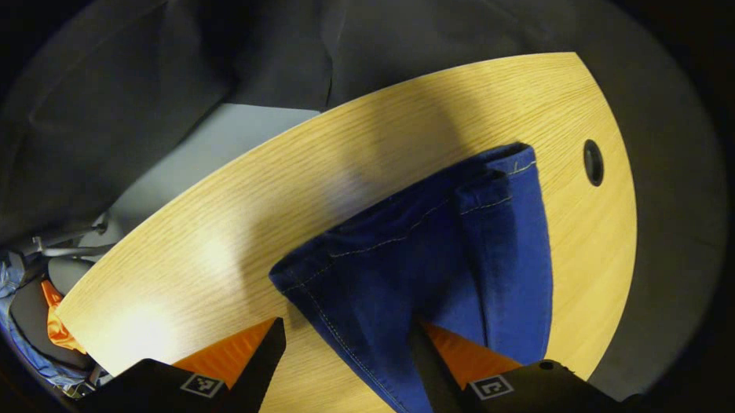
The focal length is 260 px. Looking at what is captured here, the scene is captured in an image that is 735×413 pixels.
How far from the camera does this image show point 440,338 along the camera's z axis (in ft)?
0.39

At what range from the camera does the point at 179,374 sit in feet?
0.18

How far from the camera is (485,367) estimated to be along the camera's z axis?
0.08 m

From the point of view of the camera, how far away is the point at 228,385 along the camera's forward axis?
6.0 centimetres

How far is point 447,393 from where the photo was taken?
0.229 ft

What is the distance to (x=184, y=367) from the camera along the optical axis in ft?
0.21

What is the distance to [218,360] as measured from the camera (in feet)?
0.26
